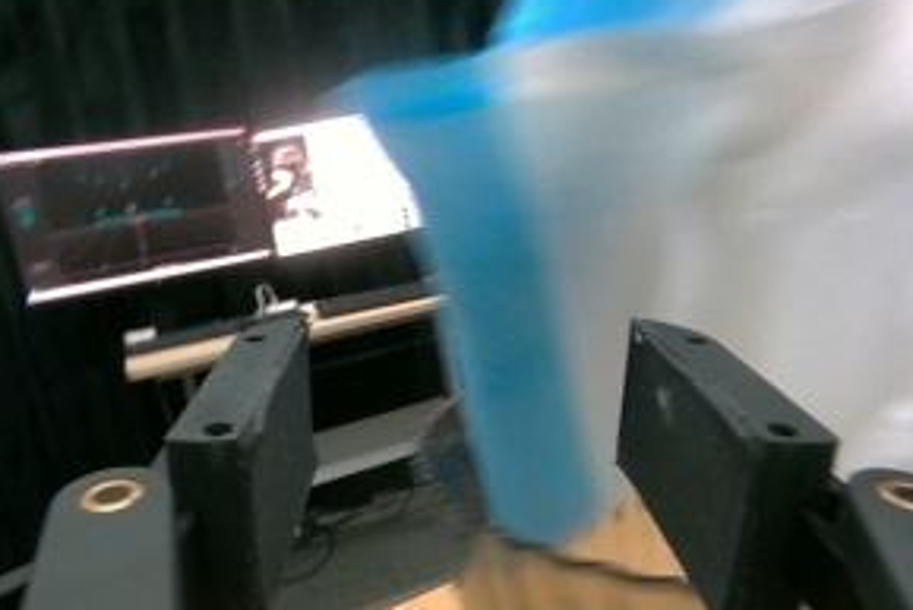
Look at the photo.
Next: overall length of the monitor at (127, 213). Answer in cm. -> 59
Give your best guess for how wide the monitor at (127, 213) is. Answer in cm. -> 35
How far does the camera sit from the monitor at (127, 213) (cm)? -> 167
